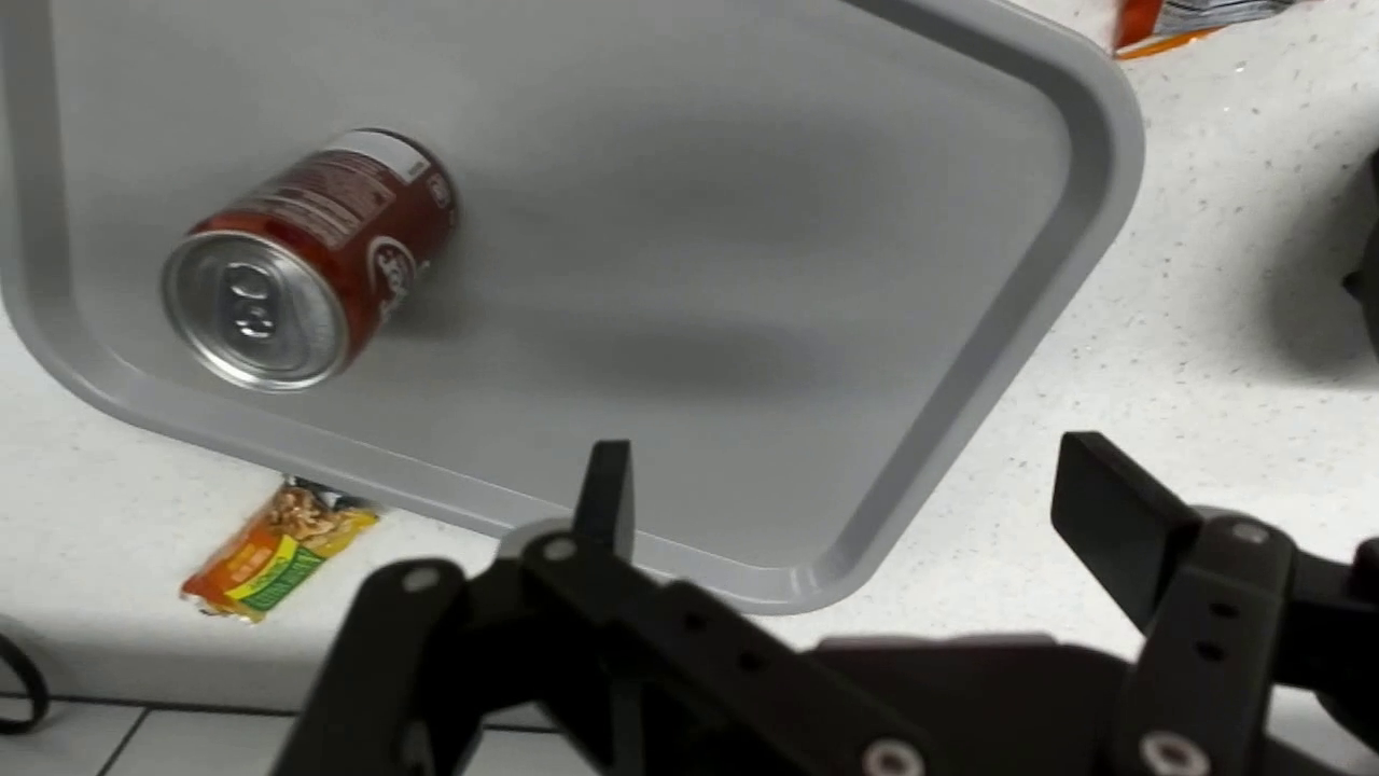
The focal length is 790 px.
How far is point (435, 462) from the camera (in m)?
0.394
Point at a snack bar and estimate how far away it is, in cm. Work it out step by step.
Pixel: (278, 551)
Edges: (249, 518), (303, 582)
Apparent span = √((303 - 249)² + (582 - 518)²) = 84 px
Physical span ≈ 4.3 cm
Distance from the camera = focal length × physical span / apparent span = 790 × 4.3 / 84 = 40.4 cm
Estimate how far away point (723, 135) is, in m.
0.298
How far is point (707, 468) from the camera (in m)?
0.385
